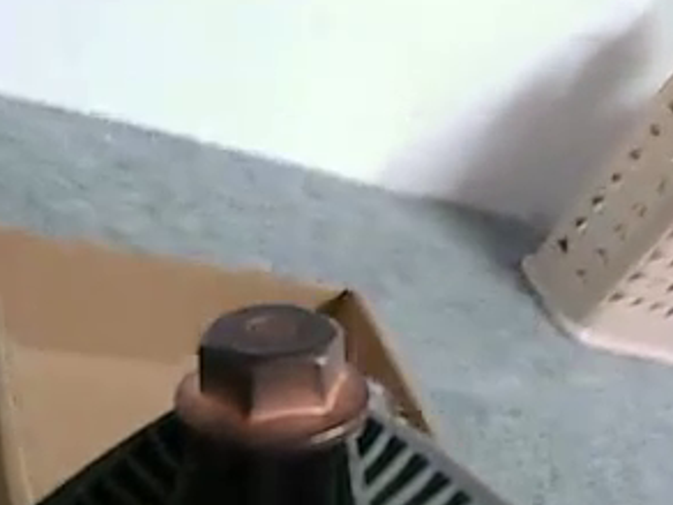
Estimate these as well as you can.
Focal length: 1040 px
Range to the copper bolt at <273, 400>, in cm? approx. 11.2 cm
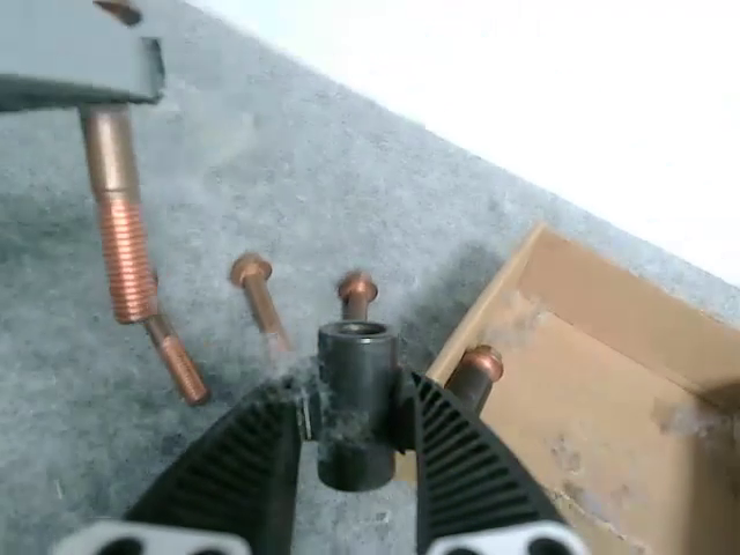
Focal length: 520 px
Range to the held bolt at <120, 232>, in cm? approx. 11.0 cm
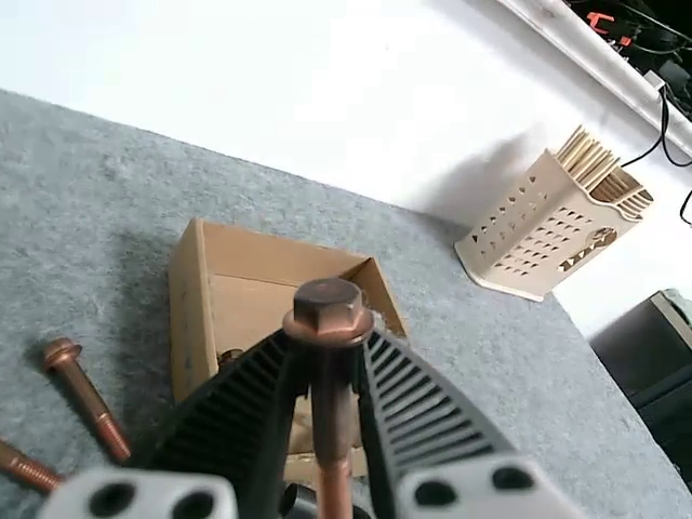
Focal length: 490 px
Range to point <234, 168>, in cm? approx. 49.7 cm
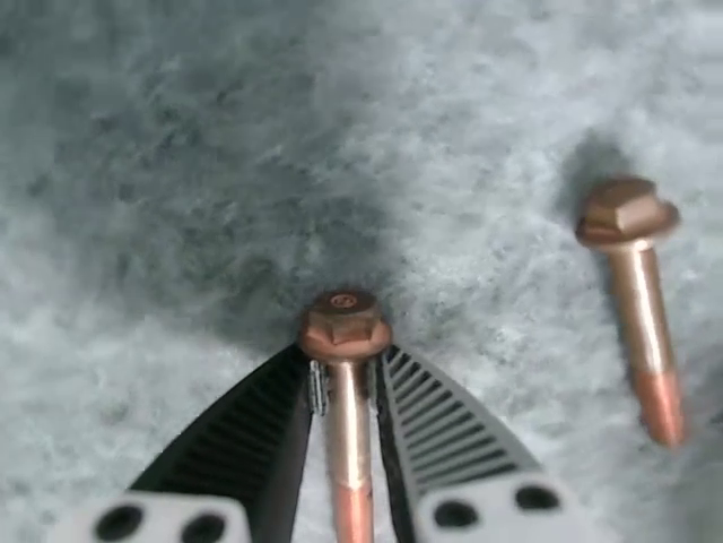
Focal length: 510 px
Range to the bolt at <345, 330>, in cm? approx. 10.9 cm
